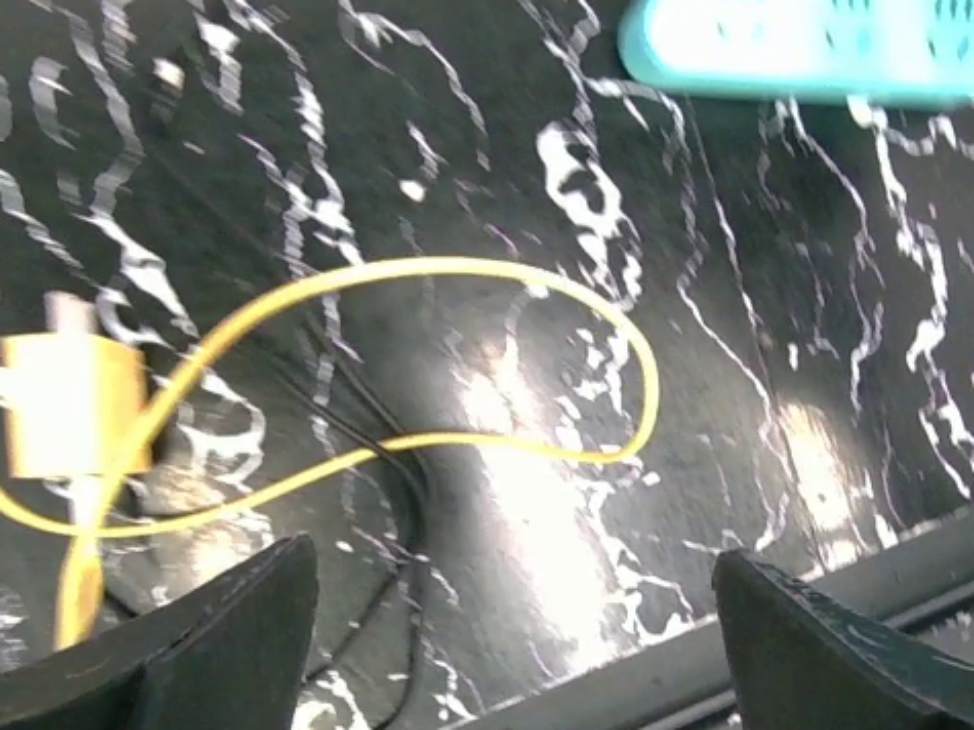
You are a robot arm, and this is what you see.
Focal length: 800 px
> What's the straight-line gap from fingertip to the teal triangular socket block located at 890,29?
25.8 cm
